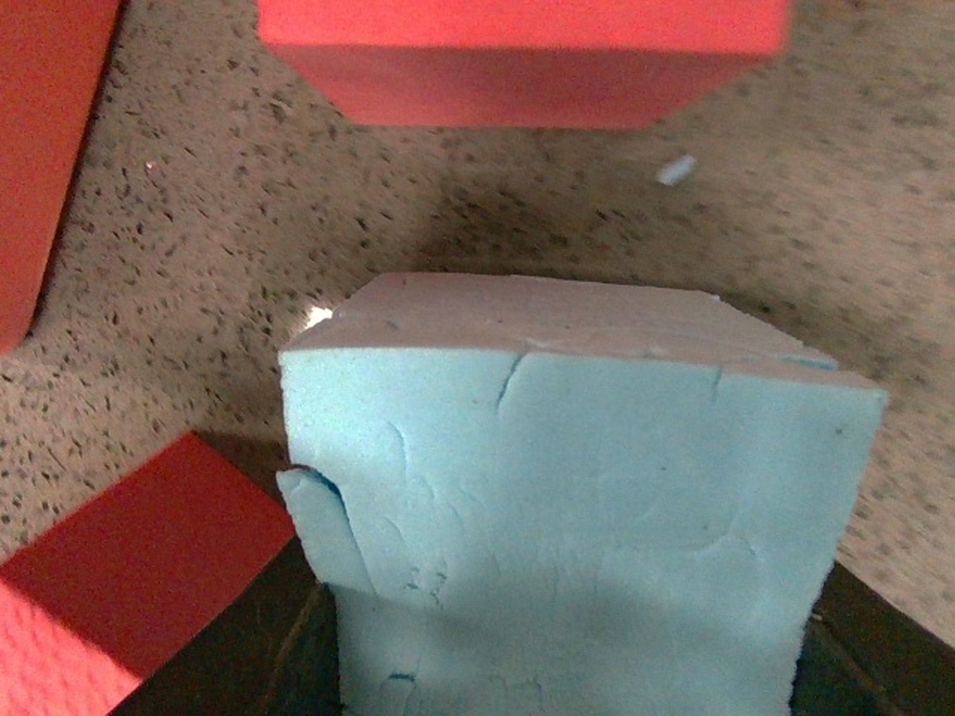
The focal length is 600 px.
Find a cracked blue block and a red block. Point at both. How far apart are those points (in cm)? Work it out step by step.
Cracked blue block: at (572, 495), depth: about 6.3 cm
Red block: at (466, 63), depth: about 7.2 cm
Gap in the image plane: about 5.2 cm
Depth gap = 7.2 - 6.3 = 0.9 cm
Distance = sqrt(gap in the image plane^2 + depth gap^2) = sqrt(5.2^2 + 0.9^2) = 5.3 cm
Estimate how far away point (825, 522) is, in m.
0.063
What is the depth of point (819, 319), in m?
0.132
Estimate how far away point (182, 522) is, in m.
0.109
